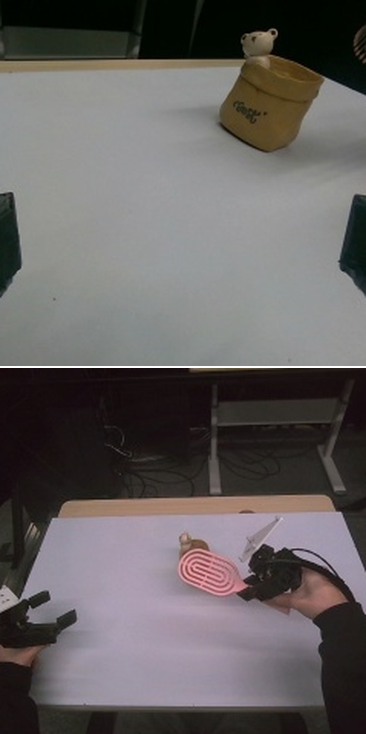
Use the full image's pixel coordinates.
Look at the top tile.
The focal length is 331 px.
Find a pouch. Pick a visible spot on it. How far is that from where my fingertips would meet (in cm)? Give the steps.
Where the fingertips would meet: at (181, 201), depth ≈ 11.2 cm
Pouch: at (270, 101), depth ≈ 31.2 cm
Forward = object depth − fingertip depth = 31.2 − 11.2 = 20.0 cm
Right of the fingertips ≈ 10.4 cm
Down from the fingertips ≈ -8.3 cm
Total distance = √(forward² + right² + down²) = √(20.0² + 10.4² + (-8.3)²) = 24.0 cm
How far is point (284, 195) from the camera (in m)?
0.284
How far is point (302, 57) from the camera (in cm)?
124.5
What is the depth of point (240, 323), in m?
0.171
